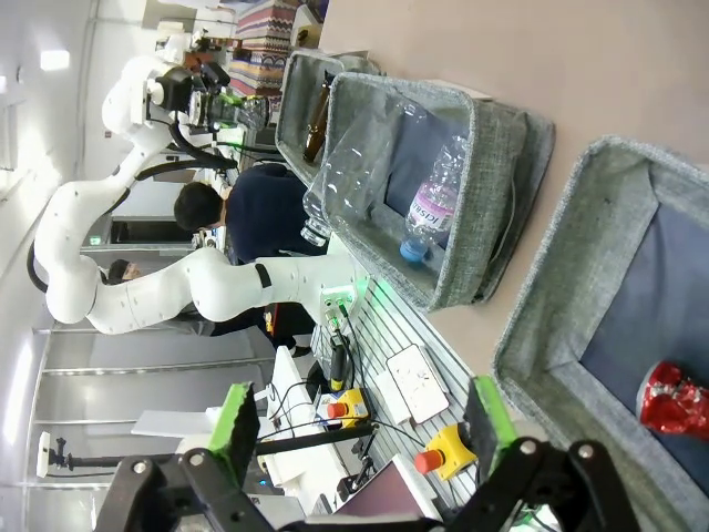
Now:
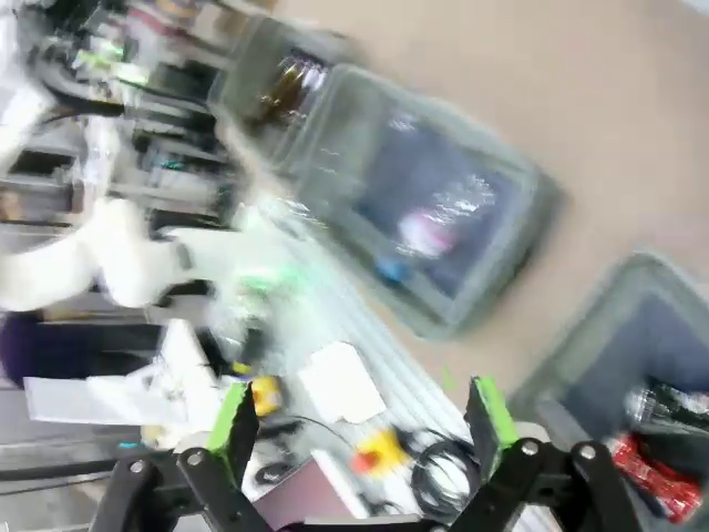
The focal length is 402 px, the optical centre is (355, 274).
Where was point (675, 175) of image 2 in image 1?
[650, 66]
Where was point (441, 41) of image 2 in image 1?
[424, 29]
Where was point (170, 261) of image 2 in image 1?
[250, 282]
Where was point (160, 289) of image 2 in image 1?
[239, 308]
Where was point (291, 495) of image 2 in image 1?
[372, 502]
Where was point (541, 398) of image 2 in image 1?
[559, 361]
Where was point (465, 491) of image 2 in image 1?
hidden
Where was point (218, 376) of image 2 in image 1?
[315, 394]
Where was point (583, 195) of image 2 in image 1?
[564, 124]
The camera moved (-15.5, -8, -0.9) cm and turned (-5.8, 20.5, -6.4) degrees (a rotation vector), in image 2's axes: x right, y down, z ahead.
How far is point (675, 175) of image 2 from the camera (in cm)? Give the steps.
In image 1: (650, 66)
Lens distortion: too large to triangulate
Depth by eye ≈ 31.0 cm
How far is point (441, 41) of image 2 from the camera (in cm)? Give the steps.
In image 1: (424, 29)
Lens distortion: too large to triangulate
Depth by eye ≈ 49.0 cm
